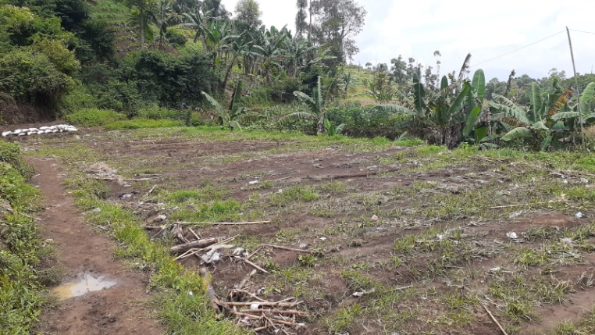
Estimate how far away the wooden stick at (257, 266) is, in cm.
398.4
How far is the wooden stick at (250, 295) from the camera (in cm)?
348.2
